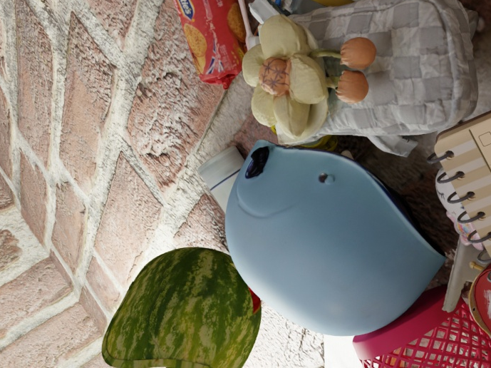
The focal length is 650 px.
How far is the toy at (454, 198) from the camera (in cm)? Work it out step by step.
Opposite edges: (437, 155), (480, 250)
Actual size ≈ 9.6 cm
Apparent size = √((480 − 437)² + (250 − 155)²) = 104 px
Depth = focal length × actual size ÷ apparent size = 650 × 9.6 ÷ 104 = 60.0 cm
